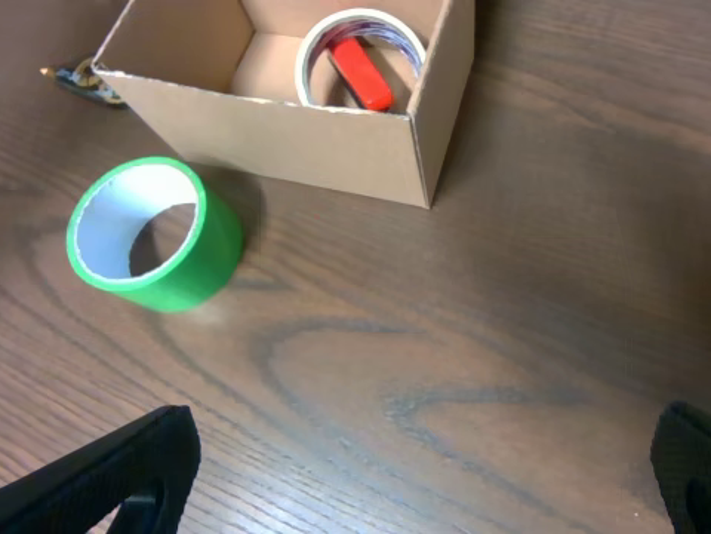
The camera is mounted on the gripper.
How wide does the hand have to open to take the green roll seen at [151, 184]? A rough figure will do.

The span of the green roll seen at [151, 184] from edge to edge is 0.10m.

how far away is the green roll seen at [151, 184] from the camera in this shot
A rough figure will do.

The distance between the lens and the green roll seen at [151, 184] is 0.32m.

